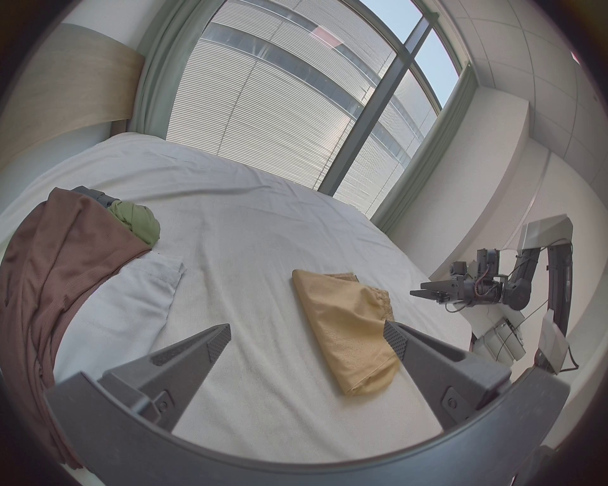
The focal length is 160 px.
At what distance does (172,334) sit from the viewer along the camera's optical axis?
0.525 feet

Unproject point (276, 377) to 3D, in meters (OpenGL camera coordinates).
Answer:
(-0.037, -0.184, -0.186)

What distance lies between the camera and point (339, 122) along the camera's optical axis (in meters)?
1.16

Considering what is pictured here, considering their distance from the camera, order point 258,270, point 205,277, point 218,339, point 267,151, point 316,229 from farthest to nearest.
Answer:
point 267,151, point 316,229, point 258,270, point 205,277, point 218,339

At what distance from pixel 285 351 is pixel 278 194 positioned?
0.68 m

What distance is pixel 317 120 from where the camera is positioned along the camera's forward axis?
1089mm

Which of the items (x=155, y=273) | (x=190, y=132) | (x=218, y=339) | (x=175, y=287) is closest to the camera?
(x=218, y=339)

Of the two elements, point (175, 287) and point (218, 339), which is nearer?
point (218, 339)

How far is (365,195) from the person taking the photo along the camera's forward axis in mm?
1634

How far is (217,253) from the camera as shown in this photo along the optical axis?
30.9 cm

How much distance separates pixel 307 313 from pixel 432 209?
2.07 metres

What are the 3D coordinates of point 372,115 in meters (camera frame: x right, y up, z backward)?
(0.578, 1.082, -1.097)

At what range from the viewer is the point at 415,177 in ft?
5.09

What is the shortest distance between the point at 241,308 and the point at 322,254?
1.028 feet

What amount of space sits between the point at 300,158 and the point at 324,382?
54.53 inches

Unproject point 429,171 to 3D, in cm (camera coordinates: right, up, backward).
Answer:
(148.5, 85.9, -155.8)

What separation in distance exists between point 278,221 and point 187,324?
1.356 ft

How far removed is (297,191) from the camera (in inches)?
39.47

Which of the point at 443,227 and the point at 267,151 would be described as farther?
the point at 443,227

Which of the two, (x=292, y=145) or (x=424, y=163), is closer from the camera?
(x=292, y=145)

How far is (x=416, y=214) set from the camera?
1748mm

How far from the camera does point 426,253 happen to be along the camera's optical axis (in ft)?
5.35

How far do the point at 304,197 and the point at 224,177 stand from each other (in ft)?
1.56
